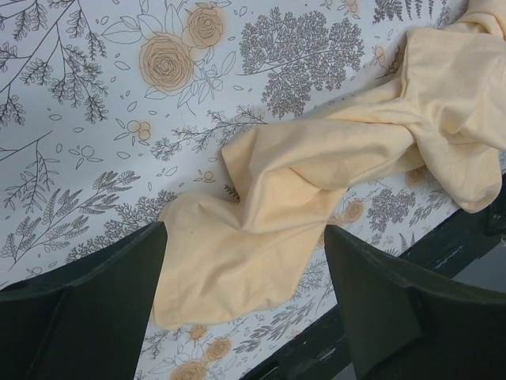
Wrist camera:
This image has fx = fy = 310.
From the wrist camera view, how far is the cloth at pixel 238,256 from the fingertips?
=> Something like 0.131 metres.
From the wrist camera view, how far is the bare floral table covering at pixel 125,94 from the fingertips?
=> Something like 0.141 metres.
